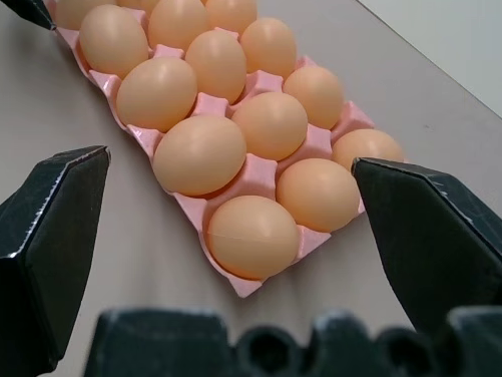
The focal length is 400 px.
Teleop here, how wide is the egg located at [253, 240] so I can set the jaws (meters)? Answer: It measures about 0.040 meters.
